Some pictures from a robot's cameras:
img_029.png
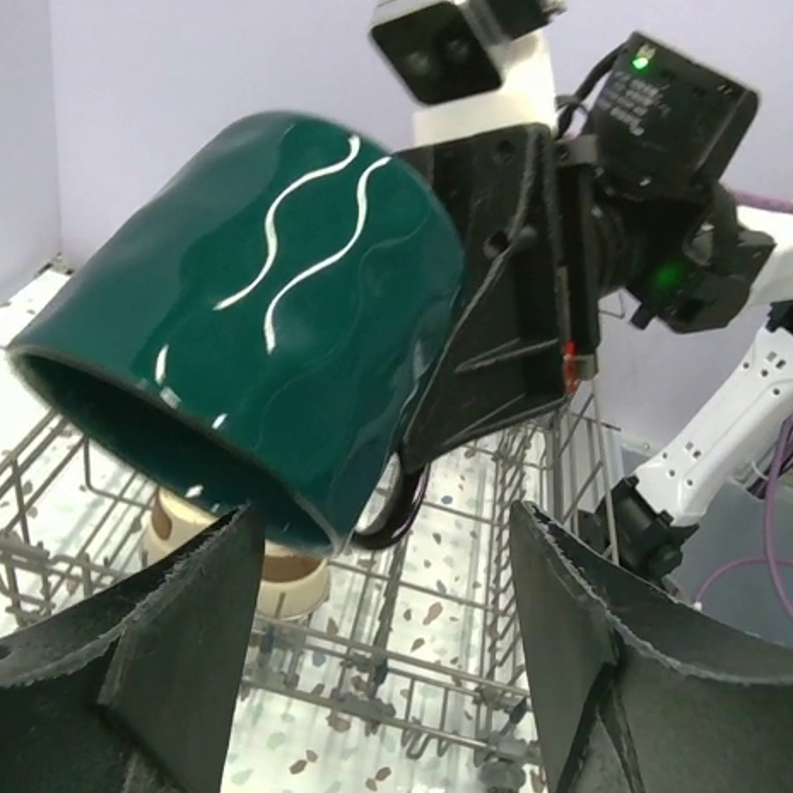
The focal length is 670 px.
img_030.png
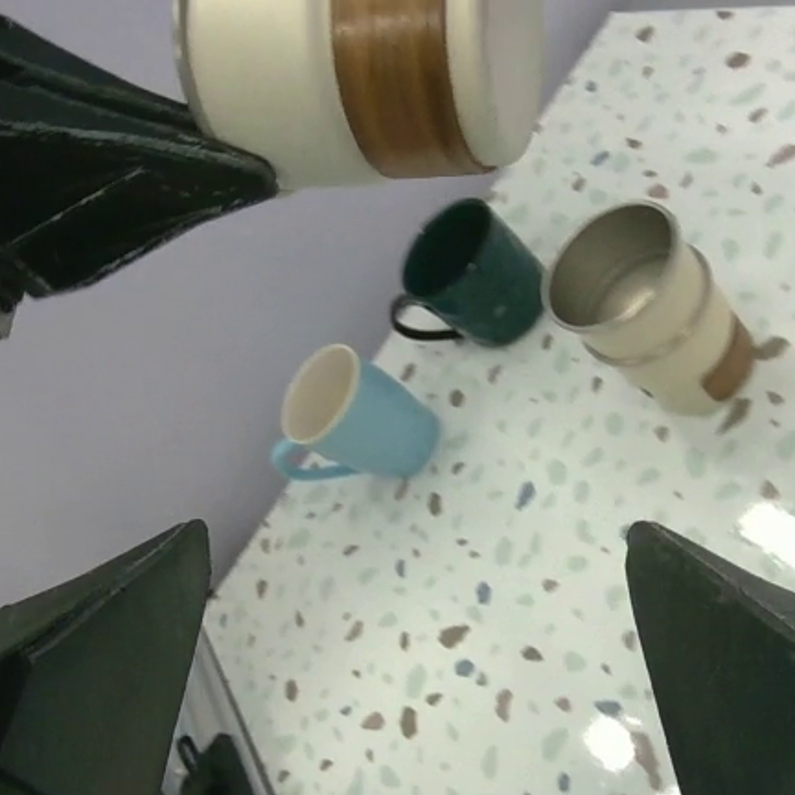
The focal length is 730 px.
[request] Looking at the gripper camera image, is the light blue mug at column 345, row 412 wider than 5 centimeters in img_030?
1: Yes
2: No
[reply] 1
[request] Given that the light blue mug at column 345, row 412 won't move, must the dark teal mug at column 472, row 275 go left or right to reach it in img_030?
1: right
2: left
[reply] 2
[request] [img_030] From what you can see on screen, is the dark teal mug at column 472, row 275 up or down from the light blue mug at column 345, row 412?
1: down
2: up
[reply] 2
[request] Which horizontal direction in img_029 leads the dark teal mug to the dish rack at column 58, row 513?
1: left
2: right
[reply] 1
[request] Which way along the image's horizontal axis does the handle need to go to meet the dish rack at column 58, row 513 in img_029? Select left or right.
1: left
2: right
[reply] 1
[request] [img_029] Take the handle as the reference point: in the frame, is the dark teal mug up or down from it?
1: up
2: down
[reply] 1
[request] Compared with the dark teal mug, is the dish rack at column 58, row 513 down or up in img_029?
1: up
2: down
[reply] 2
